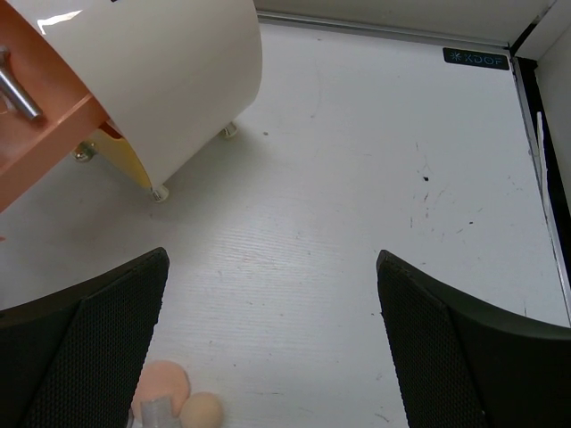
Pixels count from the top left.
> I need to know which of the sponges at (165, 390) and the box at (161, 71) is farther from the camera.
The sponges.
> how about the drawer handle at (20, 95), is it farther than 40 cm from the camera
No.
> distance from camera to the surface at (556, 64)?
58.1 cm.
> Identify the one closer to the camera: the surface at (361, 234) or the surface at (76, 297).
The surface at (76, 297).
> What's the distance to the surface at (455, 106) from the camera position?
53.1 cm.
> Would you say the surface at (208, 354) lies more than 76 cm from where the camera is?
No.
